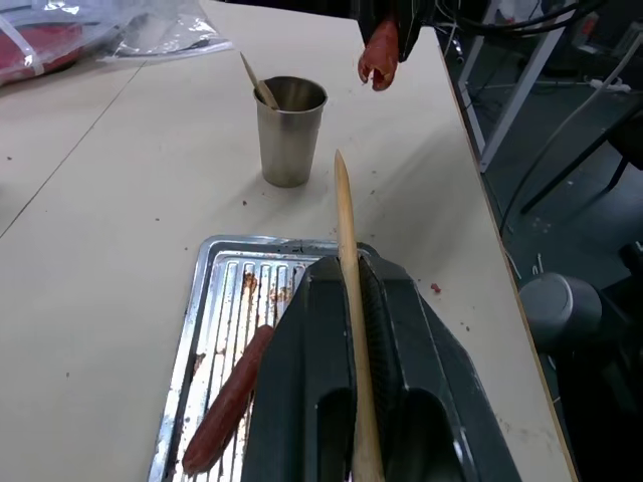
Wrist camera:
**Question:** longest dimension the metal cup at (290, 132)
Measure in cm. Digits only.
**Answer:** 9.7

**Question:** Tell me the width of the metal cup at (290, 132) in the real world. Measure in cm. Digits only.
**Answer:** 5.1

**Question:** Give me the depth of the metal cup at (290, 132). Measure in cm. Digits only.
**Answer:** 32.6

